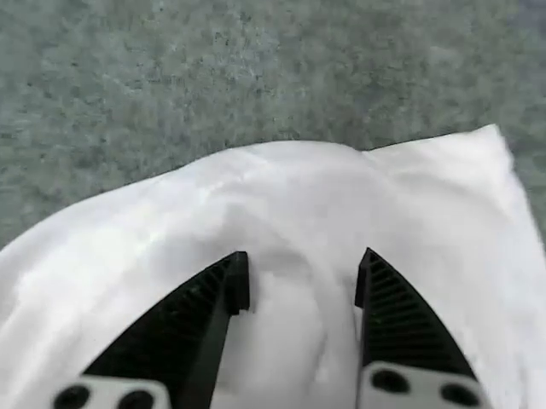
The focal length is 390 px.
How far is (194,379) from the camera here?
8.5 cm

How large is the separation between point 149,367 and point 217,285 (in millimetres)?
35

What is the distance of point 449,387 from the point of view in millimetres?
77

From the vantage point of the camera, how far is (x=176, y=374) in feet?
0.269

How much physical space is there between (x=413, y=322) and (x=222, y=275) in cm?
5.6

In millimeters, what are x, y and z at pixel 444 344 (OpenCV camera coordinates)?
(42, 33, 89)

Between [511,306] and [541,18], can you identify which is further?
[541,18]

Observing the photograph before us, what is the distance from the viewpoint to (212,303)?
0.106 metres

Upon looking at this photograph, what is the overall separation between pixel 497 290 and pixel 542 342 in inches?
1.04

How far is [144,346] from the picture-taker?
8.9 centimetres

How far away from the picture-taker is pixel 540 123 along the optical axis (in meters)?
0.178

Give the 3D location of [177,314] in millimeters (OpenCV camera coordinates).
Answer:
(-22, 30, 100)

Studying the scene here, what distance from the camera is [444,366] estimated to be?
83 mm

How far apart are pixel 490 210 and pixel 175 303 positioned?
0.137 metres

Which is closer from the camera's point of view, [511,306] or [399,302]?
[399,302]

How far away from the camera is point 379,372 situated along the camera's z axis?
78 mm

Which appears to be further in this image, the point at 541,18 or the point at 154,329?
the point at 541,18
